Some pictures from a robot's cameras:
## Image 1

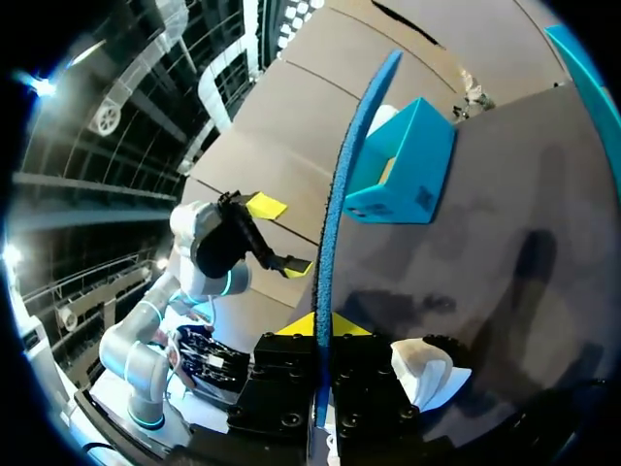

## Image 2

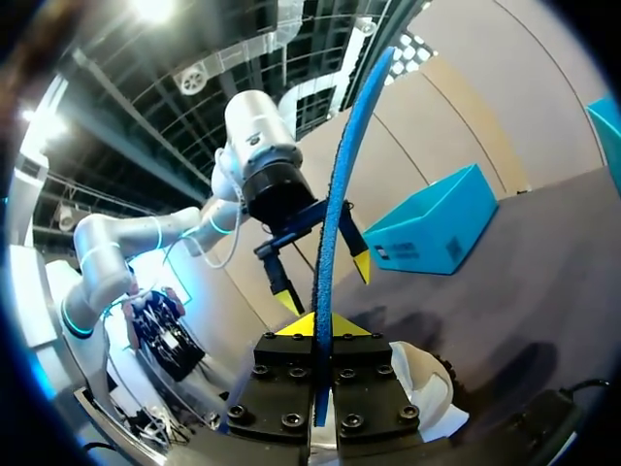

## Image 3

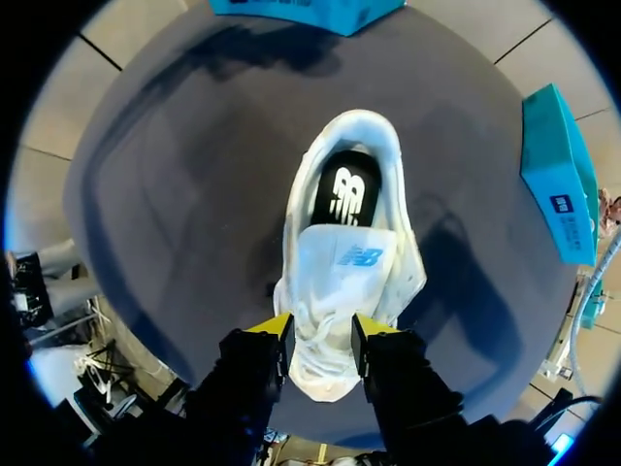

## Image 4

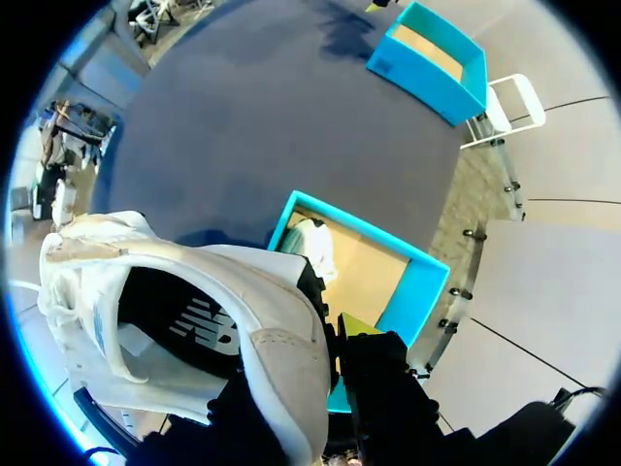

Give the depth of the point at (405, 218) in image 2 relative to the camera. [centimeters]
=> 75.2 centimetres
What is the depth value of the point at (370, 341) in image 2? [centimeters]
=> 8.0 centimetres
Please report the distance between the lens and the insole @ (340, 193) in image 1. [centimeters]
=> 8.3 centimetres
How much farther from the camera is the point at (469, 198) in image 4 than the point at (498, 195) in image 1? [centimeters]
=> 110.9 centimetres
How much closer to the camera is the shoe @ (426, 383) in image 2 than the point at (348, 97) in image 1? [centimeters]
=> 148.4 centimetres
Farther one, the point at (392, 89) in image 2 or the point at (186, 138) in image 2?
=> the point at (186, 138) in image 2
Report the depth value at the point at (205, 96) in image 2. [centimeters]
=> 340.3 centimetres
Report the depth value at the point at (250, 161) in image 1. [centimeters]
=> 158.9 centimetres
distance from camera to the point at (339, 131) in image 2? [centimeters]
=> 182.3 centimetres
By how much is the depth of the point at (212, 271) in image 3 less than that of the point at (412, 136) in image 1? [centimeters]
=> 15.2 centimetres
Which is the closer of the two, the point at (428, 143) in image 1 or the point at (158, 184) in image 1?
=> the point at (428, 143) in image 1
